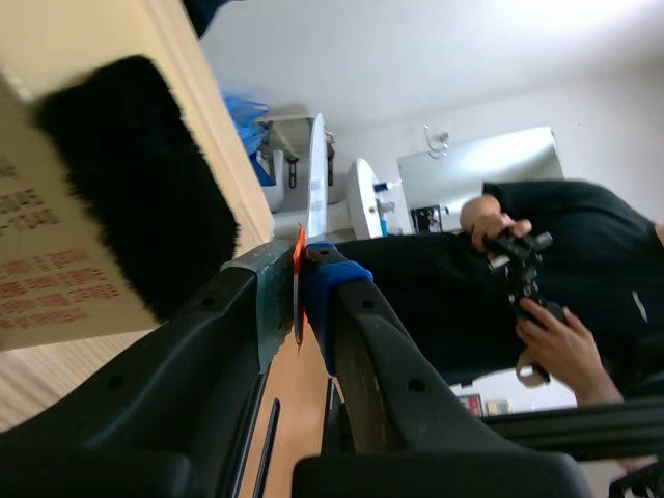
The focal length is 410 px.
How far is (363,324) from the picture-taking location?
0.267 ft

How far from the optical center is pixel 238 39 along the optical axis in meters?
1.56

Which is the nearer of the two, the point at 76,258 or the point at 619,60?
the point at 76,258

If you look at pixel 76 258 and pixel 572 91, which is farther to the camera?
pixel 572 91

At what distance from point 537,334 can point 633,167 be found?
6.909 feet

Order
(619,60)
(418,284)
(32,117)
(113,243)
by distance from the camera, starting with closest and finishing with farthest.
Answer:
(32,117) → (113,243) → (418,284) → (619,60)

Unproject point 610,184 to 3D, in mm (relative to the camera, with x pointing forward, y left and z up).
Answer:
(2252, -1527, 352)

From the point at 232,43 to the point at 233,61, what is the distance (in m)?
0.12

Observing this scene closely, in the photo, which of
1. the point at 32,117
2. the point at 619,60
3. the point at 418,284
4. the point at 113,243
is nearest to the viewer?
the point at 32,117

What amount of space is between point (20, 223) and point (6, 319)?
0.205 ft

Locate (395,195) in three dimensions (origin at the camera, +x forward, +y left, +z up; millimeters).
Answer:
(2547, -358, 321)

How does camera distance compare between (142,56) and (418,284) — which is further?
(418,284)

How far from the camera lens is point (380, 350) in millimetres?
74

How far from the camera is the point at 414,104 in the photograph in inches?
89.91

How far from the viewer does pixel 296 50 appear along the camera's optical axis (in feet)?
5.50

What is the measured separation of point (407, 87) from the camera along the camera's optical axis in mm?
2092

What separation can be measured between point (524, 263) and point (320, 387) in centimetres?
38.7

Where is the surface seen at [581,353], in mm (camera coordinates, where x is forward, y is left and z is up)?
(641, -388, -170)

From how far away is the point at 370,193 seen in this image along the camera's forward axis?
7.853ft

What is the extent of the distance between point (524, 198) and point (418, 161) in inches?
72.04

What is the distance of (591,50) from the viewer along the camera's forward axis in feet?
6.38

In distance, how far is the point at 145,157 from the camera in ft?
0.48

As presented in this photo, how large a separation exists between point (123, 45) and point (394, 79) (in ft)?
6.59
